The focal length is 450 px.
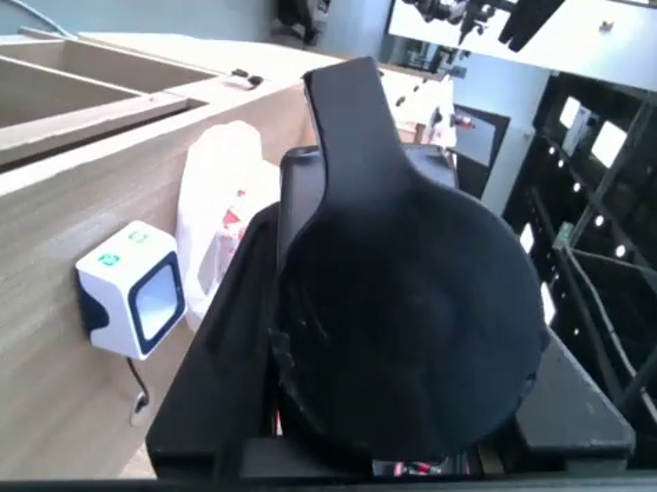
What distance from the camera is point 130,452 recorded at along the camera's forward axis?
57.5cm

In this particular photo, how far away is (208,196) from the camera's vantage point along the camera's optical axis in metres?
0.51

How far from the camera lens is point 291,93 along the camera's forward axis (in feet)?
2.50

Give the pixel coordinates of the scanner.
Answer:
[136, 300]

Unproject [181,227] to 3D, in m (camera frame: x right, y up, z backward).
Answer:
(-0.157, 0.020, -0.477)

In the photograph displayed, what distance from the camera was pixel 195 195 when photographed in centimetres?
49.1

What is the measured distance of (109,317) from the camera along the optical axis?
385 mm

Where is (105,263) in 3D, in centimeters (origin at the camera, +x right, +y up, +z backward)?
(-18.5, -1.4, -36.7)

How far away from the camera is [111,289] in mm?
364

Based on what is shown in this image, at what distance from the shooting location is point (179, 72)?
3.041ft

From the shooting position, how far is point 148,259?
0.39 meters
